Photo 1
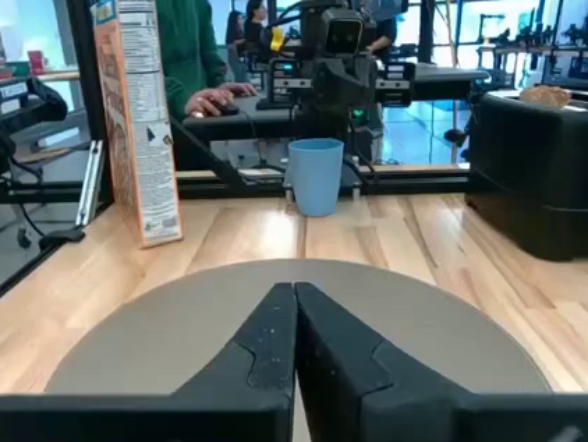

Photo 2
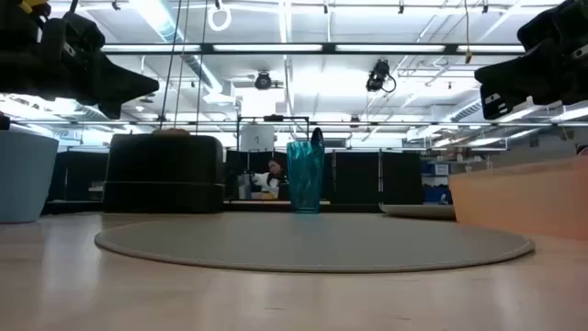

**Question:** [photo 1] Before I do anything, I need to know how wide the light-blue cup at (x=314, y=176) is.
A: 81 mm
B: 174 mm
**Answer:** A

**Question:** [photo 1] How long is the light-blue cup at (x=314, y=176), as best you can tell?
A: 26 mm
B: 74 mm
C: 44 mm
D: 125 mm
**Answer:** D

